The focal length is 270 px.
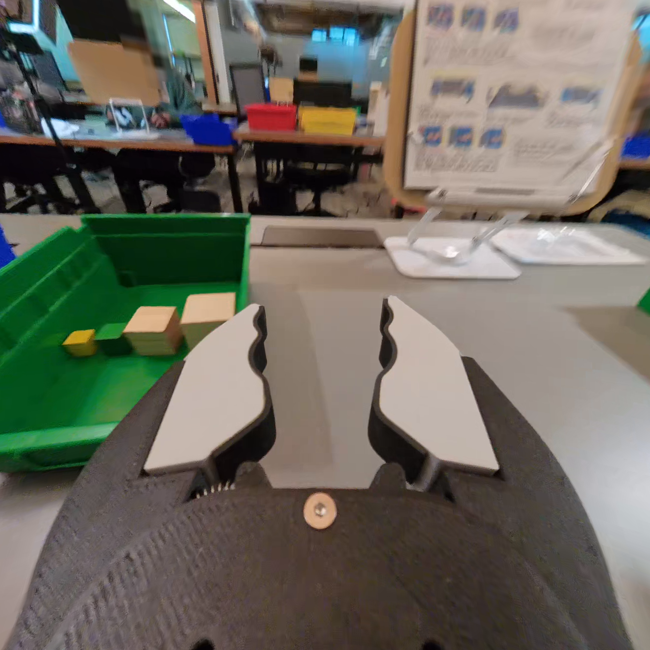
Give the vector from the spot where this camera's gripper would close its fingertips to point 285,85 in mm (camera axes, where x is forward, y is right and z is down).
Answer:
(3211, -484, -2933)

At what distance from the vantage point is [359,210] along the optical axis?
299.0cm

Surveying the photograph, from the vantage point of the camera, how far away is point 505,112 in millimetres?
363

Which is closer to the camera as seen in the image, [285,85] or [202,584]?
[202,584]

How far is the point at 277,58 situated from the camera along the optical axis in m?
4.048

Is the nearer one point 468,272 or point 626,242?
point 468,272

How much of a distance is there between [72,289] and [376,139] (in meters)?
1.650

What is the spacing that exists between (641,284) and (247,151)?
5282 mm

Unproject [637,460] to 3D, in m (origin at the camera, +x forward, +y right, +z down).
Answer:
(0.244, 0.280, 0.121)

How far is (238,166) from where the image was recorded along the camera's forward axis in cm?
401.3

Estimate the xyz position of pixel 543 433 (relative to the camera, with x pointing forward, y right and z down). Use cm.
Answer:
(26.0, 20.8, 10.4)

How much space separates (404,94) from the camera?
35.8 cm

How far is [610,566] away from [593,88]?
538 mm

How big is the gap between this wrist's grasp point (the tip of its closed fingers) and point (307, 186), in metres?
2.175

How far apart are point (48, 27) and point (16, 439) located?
2.014 meters

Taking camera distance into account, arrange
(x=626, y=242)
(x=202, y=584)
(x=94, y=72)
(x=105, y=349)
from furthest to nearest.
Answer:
(x=94, y=72) → (x=626, y=242) → (x=105, y=349) → (x=202, y=584)

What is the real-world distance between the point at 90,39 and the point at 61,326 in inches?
71.81

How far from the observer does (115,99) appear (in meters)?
1.432

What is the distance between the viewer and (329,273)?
1.561ft

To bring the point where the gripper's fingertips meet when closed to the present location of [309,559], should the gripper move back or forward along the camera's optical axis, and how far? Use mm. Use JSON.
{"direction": "back", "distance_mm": 100}

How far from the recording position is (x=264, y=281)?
444 millimetres

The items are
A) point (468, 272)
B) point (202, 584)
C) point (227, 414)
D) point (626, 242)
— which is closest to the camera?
point (202, 584)

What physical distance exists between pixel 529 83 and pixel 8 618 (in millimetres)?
690

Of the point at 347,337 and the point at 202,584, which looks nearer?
the point at 202,584

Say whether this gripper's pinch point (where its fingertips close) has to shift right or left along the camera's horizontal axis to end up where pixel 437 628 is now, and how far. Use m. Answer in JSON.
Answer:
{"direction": "right", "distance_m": 0.016}

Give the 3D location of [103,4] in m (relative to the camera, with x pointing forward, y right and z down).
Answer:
(1.184, -0.960, -1.392)

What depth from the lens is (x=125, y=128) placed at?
1558 millimetres
